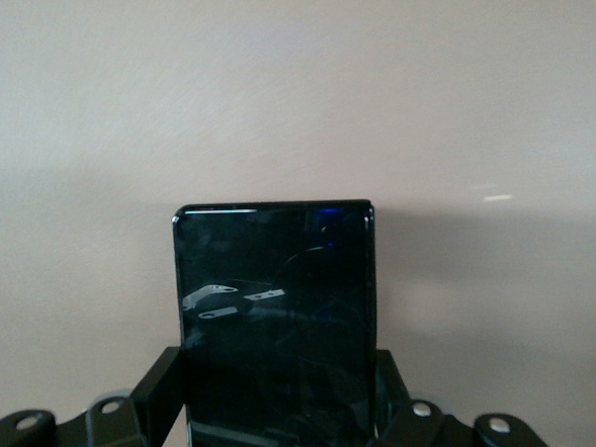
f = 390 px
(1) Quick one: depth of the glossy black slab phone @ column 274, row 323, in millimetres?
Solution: 144 millimeters
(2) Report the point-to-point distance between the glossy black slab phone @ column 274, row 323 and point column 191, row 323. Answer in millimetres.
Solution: 32 millimeters
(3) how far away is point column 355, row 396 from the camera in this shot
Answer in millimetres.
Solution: 141 millimeters
